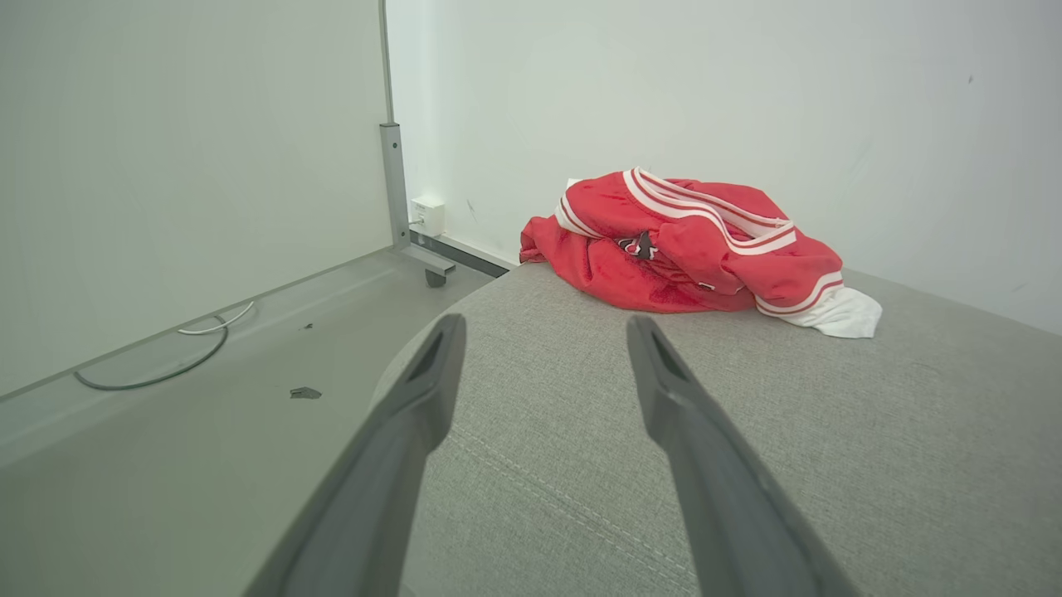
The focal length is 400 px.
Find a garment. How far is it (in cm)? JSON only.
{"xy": [673, 245], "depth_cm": 32.8}
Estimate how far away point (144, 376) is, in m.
0.69
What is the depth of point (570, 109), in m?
0.80
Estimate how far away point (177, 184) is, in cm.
63.6
